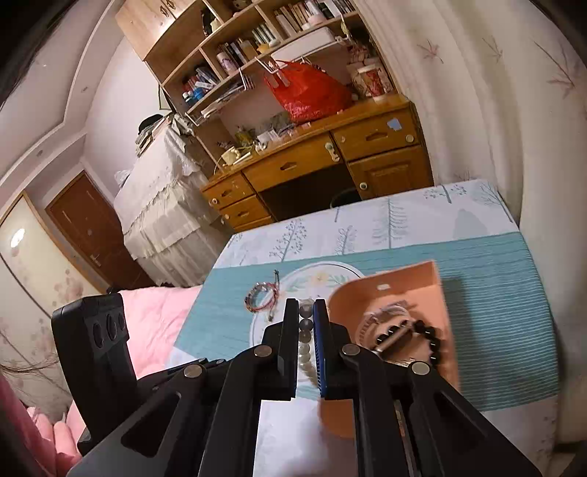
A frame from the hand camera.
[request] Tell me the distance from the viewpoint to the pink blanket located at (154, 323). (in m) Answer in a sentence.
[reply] The z-distance from the camera to the pink blanket located at (154, 323) is 0.809 meters.
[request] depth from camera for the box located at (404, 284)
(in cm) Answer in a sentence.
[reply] In camera coordinates, the box located at (404, 284) has a depth of 25.9 centimeters.
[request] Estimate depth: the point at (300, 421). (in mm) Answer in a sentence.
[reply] The camera sees the point at (300, 421) at a depth of 214 millimeters.
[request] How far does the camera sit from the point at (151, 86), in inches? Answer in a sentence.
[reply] The distance from the camera to the point at (151, 86) is 45.6 inches.
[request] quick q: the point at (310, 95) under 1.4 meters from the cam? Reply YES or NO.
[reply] YES
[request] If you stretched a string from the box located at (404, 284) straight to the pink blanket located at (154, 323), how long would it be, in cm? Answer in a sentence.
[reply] The direct distance between the box located at (404, 284) and the pink blanket located at (154, 323) works out to 99.1 centimeters.
